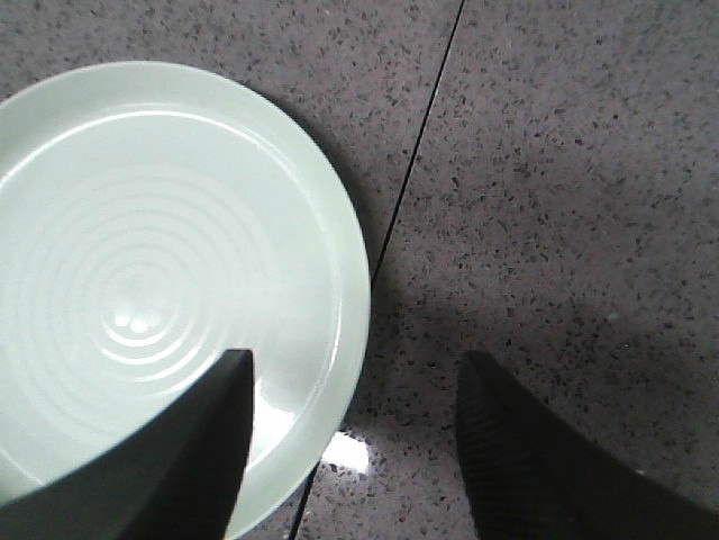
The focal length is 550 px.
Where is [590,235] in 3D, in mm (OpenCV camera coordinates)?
(87, -7, 211)

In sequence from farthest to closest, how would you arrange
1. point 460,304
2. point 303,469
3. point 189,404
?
point 460,304 → point 303,469 → point 189,404

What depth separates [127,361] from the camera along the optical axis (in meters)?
0.21

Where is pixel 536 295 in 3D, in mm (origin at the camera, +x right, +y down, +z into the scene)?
(67, 16, 209)

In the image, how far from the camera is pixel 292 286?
0.21m

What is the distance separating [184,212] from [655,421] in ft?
0.63

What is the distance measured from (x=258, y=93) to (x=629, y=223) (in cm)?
15.3

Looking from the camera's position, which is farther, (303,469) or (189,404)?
(303,469)

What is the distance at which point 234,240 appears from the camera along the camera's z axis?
0.712ft

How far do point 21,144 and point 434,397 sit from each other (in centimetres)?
18.9

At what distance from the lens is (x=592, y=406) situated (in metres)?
0.20

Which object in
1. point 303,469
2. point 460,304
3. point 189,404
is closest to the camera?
point 189,404

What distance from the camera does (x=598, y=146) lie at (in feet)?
0.71

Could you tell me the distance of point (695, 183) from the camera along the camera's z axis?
0.691 feet

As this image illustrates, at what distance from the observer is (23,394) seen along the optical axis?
214mm

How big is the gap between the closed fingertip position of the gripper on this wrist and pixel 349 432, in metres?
0.09

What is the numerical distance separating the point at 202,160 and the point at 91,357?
87 millimetres

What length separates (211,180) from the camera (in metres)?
0.22

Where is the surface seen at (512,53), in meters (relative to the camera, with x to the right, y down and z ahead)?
(0.062, -0.080, 0.223)

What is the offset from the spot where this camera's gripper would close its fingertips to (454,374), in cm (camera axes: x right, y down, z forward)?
(3.6, 1.5, 8.7)

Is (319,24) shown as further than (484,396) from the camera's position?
Yes

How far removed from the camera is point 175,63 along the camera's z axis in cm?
23.0

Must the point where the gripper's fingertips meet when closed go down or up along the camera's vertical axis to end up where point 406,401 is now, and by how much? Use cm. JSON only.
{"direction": "down", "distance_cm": 2.5}

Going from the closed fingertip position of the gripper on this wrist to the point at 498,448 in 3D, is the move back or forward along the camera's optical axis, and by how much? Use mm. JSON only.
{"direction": "back", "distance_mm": 26}

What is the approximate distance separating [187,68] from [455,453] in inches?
6.89

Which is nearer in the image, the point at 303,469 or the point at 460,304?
the point at 303,469

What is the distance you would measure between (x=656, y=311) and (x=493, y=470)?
0.457 ft
